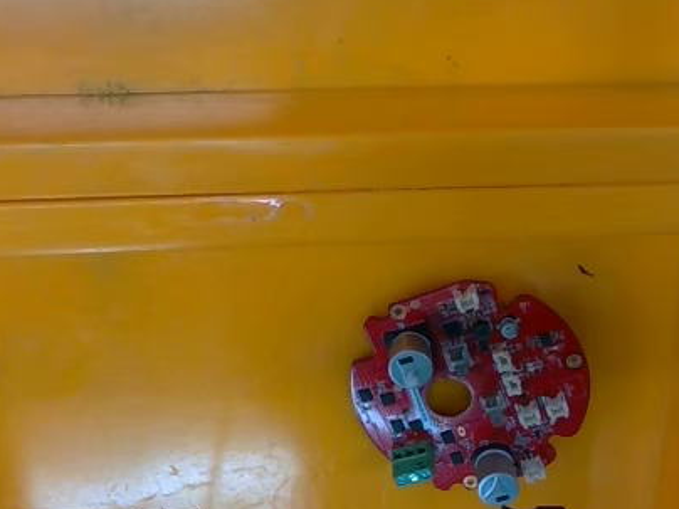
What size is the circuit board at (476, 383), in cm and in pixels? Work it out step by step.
Real size ≈ 9.1 cm
Opposite edges: (354, 397), (587, 371)
Size in the image = √((587 - 354)² + (397 - 371)²) = 234 px
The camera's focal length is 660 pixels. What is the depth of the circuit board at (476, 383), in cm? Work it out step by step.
Depth = focal length · real size / size in the image = 660 · 9.1 / 234 = 25.7 cm
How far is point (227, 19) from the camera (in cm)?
22.2
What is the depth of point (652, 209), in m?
0.180
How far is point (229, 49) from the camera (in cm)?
22.5
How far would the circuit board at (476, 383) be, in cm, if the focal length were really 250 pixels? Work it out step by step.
Depth = focal length · real size / size in the image = 250 · 9.1 / 234 = 9.7 cm
